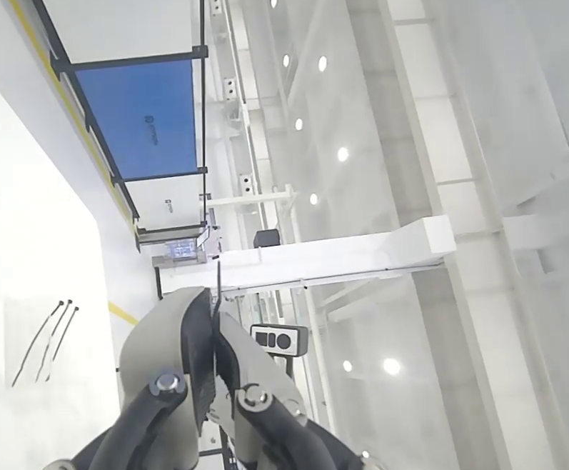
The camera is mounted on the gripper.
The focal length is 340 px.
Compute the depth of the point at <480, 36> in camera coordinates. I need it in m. 3.081 meters.
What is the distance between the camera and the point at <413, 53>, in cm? 333.4 centimeters.
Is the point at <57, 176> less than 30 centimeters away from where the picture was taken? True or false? False.
